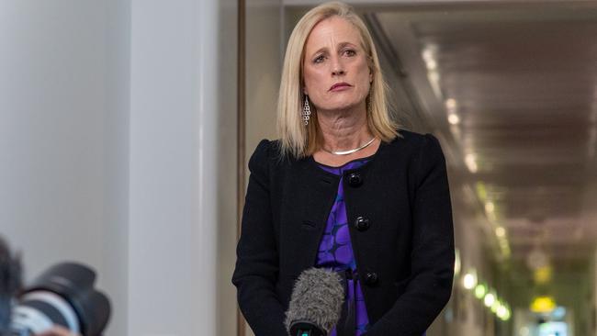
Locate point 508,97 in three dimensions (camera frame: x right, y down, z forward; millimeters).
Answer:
(2006, -672, 10336)

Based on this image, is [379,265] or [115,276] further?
[115,276]

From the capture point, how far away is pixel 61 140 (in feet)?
9.89

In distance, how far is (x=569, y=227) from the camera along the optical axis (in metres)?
21.2

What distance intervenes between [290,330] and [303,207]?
492mm

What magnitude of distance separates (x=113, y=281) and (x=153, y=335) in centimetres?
24

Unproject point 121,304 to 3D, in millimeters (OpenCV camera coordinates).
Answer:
(-590, 455, 3609)

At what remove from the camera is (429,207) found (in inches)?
80.0

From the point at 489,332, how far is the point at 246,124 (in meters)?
25.6

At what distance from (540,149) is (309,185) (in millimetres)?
11380

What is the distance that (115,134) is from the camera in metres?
3.57

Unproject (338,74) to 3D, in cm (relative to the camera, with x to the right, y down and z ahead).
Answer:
(8, -18, 213)

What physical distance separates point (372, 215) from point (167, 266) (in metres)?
1.70

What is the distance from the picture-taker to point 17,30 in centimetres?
269

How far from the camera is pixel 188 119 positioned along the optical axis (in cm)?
367

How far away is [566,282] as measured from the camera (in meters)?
35.0

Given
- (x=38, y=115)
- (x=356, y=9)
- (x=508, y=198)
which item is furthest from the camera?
(x=508, y=198)

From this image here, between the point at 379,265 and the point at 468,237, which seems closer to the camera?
the point at 379,265

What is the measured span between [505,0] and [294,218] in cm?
324

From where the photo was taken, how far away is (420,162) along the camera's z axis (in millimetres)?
2090

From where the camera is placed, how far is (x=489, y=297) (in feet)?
90.6

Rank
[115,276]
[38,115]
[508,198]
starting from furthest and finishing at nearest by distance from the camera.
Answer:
[508,198], [115,276], [38,115]

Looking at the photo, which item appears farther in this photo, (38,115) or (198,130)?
(198,130)
